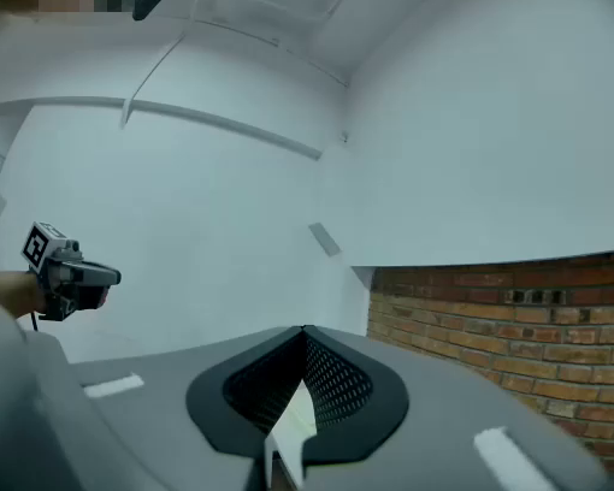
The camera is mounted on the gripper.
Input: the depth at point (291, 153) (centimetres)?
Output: 108.0
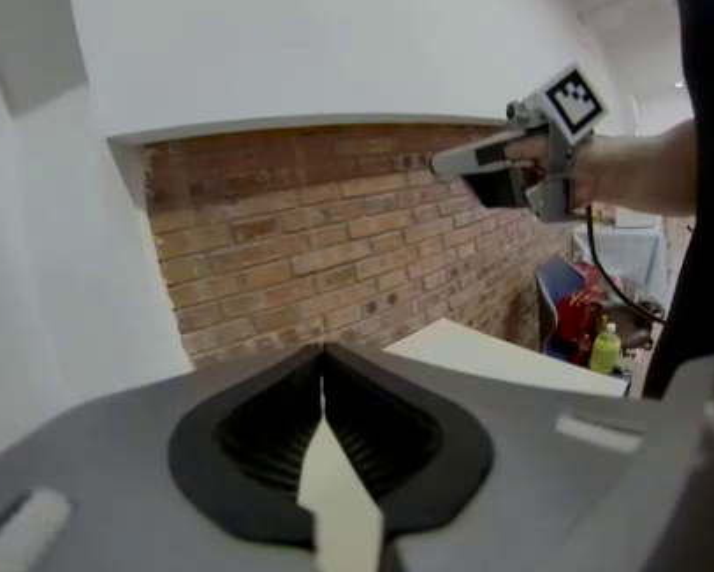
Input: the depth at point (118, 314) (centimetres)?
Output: 31.1
